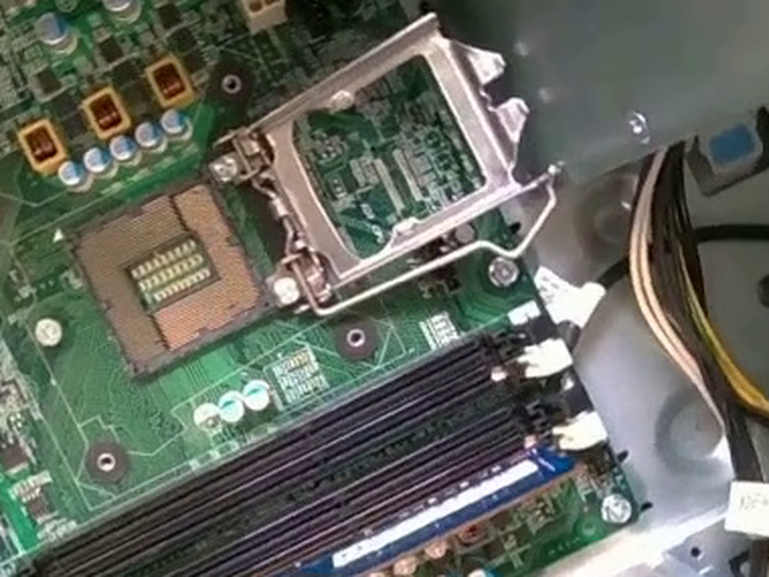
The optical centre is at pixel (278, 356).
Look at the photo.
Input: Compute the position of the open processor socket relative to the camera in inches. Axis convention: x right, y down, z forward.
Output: -1.2, -0.8, 8.4
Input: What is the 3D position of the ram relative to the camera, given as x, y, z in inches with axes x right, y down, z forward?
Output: 1.7, 1.4, 7.3
